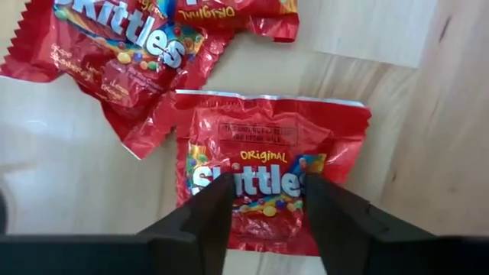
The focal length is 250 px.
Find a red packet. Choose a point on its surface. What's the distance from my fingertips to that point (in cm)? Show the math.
Where the fingertips would meet: at (269, 183), depth ~ 11.0 cm
Red packet: at (263, 177), depth ~ 9.3 cm
Ahead = object depth - fingertip depth = 9.3 - 11.0 = -1.7 cm
Right of the fingertips ~ -0.4 cm
Down from the fingertips ~ -0.5 cm
Total distance = sqrt(ahead**2 + right**2 + down**2) = sqrt((-1.7)**2 + (-0.4)**2 + (-0.5)**2) = 1.8 cm
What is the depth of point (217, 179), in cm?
9.6
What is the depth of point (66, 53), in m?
0.098
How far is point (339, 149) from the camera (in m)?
0.089
